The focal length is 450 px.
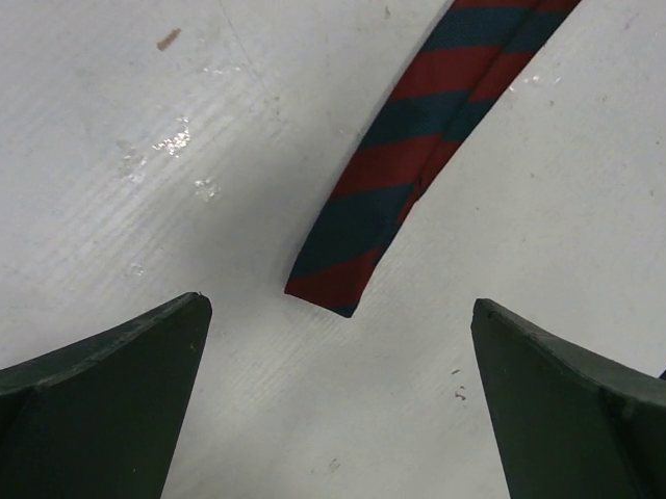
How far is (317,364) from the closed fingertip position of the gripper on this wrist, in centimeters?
10.2

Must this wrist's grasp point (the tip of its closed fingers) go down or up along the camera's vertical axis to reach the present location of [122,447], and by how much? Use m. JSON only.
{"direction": "down", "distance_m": 0.024}

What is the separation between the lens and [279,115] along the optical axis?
0.701 ft

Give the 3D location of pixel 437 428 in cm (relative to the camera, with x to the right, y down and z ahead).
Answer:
(6.2, 10.7, 26.3)

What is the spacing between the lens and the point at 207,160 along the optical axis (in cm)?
21.2

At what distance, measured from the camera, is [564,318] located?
0.266 metres

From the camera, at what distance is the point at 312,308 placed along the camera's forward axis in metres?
0.235

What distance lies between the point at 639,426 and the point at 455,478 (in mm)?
246

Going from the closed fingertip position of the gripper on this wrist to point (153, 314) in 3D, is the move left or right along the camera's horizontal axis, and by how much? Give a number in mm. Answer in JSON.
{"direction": "left", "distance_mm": 50}

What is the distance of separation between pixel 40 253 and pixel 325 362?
0.144 meters

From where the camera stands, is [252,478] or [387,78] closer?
[387,78]

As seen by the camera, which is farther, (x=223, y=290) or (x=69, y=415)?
(x=223, y=290)

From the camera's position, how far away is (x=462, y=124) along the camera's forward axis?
0.743ft

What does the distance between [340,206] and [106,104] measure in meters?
0.112

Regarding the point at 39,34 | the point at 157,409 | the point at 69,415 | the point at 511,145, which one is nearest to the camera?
the point at 69,415

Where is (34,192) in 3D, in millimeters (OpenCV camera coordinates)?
(-129, -25, 200)

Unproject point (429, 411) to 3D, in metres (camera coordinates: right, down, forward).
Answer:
(0.057, 0.095, 0.260)

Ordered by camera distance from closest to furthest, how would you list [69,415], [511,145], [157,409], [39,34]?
[69,415] → [157,409] → [39,34] → [511,145]

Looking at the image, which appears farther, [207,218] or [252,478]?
[252,478]

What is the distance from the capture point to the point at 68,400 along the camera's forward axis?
0.080m

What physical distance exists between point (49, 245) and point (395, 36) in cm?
18.7

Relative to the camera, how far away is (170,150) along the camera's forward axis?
0.208 m

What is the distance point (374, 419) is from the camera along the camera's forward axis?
0.833 feet

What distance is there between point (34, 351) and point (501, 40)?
0.882ft

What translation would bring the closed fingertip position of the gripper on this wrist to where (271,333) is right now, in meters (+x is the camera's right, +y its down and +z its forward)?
(-0.033, 0.024, 0.084)

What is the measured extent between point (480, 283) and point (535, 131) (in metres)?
0.088

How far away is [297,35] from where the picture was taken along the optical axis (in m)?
0.209
